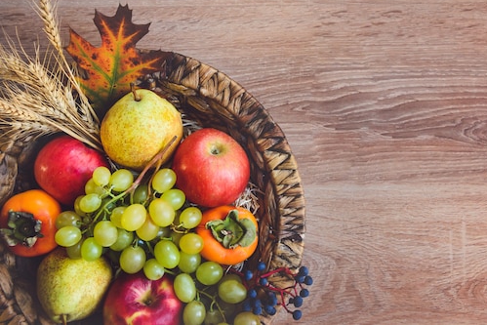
Question: I'm curious how wide the orange persimmon at (228, 234) is. I need it in inches. Just the number.
Answer: 2.3

Question: Can you estimate how wide the red apple at (211, 168) actually is in inches? Just the number.
Answer: 3.0

Question: For a 6in opening, is the green pear at (141, 129) narrow enough? Yes or no?
Answer: Yes

